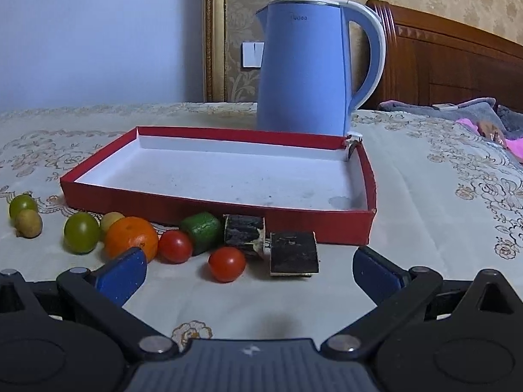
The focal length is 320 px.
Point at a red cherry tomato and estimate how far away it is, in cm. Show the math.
Position in the image: (226, 261)
Edge pixels: (211, 273), (242, 254)
Span in pixels = √((242 − 211)² + (273 − 254)²) = 36 px
Real span ≈ 2.7 cm
Depth = focal length × real span ÷ span in pixels = 320 × 2.7 ÷ 36 = 24.0 cm
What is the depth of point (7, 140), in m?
0.536
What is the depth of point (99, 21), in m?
1.011
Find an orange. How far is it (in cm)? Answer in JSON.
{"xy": [128, 232], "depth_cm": 23.2}
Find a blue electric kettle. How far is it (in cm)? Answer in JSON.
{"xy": [304, 84], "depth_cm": 45.3}
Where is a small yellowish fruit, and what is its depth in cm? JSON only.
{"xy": [109, 217], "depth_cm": 26.1}
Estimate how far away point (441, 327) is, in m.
0.055
